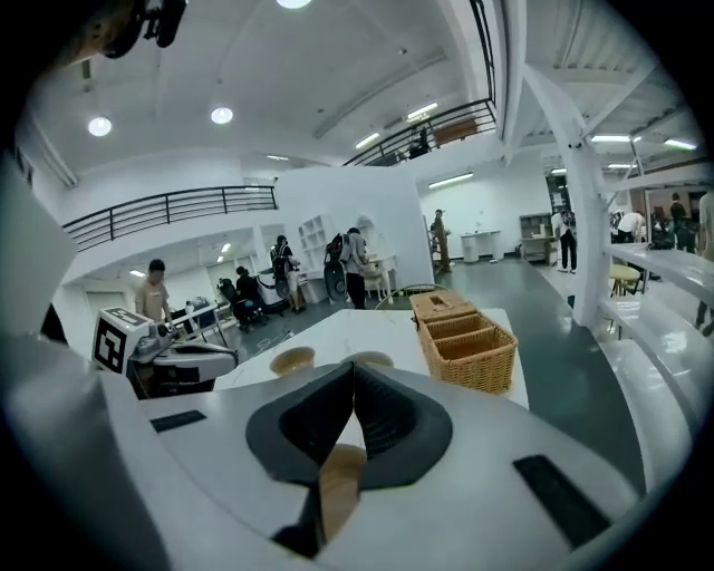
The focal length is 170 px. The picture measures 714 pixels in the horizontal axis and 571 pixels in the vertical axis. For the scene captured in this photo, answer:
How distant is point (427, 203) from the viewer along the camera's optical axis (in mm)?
4528

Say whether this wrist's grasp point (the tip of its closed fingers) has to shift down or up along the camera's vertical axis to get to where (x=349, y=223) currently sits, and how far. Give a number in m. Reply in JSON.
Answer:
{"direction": "up", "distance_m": 1.196}

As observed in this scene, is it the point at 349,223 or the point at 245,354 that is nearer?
the point at 245,354

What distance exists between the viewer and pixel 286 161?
5426mm

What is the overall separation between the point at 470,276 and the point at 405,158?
3471 mm

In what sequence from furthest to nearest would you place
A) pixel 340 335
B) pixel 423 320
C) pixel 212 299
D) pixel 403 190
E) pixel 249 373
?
pixel 212 299, pixel 403 190, pixel 340 335, pixel 249 373, pixel 423 320

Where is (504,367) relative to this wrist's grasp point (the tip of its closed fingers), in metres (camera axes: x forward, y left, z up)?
(0.076, -0.224, -0.074)

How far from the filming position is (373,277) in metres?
2.874

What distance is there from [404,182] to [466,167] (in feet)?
9.050

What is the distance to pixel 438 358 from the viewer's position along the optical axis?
8.31 inches

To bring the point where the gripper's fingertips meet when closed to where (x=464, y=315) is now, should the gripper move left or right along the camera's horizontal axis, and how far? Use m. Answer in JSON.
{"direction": "right", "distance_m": 0.232}

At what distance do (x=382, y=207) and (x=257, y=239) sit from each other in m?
3.633

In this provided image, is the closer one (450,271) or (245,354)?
(245,354)

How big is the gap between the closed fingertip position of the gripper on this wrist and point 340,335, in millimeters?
478

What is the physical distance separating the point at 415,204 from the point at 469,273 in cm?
193.3

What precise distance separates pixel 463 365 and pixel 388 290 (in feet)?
8.216

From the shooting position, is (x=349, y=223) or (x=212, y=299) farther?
(x=212, y=299)

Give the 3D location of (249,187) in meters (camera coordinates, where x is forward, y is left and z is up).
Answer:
(4.187, 3.250, 2.825)

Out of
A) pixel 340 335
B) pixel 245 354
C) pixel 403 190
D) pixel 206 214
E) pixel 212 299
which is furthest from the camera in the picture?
pixel 212 299

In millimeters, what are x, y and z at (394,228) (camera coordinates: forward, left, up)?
(2742, -638, 903)

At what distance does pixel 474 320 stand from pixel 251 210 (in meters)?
5.448

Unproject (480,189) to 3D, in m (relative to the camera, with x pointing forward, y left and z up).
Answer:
(3.558, -3.301, 2.467)

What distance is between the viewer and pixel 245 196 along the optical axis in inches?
165.14

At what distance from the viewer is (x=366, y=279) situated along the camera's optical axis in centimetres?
298.4

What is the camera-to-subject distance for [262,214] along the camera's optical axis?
14.240 ft

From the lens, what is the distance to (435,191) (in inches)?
168.99

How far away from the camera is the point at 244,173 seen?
4.694 metres
